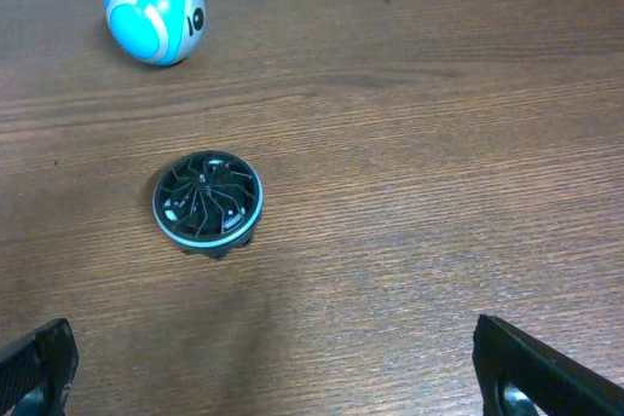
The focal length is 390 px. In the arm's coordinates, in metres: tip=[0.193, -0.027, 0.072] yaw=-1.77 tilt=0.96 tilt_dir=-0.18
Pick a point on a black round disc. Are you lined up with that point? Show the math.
Black round disc: pixel (208, 201)
Where the gripper would land, going straight down: (267, 378)
Gap right in the image ≈ -0.028 m
Gap up in the image ≈ 0.074 m
Image right, in the arm's axes = (cos(yaw), sin(yaw)) = (cos(-1.77), sin(-1.77)) = (-0.198, -0.980)
Image up, in the arm's axes = (-sin(yaw), cos(yaw)) = (0.980, -0.198)
Move = gap right * image right + gap up * image up = -0.028 * (-0.198, -0.980) + 0.074 * (0.980, -0.198) = (0.078, 0.013) m
New position = tip + move = (0.193, -0.027) + (0.078, 0.013) = (0.271, -0.014) m
Length of the move = sqrt(0.078^2 + 0.013^2) = 0.079 m
Lined up (within 0.02 m)? 0.079 >= 0.02, so no
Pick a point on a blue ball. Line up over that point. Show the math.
Blue ball: pixel (155, 18)
Where the gripper would land, going straight down: (267, 378)
Gap right in the image ≈ -0.064 m
Gap up in the image ≈ 0.180 m
Image right, in the arm's axes = (cos(yaw), sin(yaw)) = (cos(-1.77), sin(-1.77)) = (-0.198, -0.980)
Image up, in the arm's axes = (-sin(yaw), cos(yaw)) = (0.980, -0.198)
Move = gap right * image right + gap up * image up = -0.064 * (-0.198, -0.980) + 0.180 * (0.980, -0.198) = (0.189, 0.027) m
New position = tip + move = (0.193, -0.027) + (0.189, 0.027) = (0.382, 0.000) m
Length of the move = sqrt(0.189^2 + 0.027^2) = 0.191 m
Lined up already (within 0.02 m)? 0.191 >= 0.02, so no
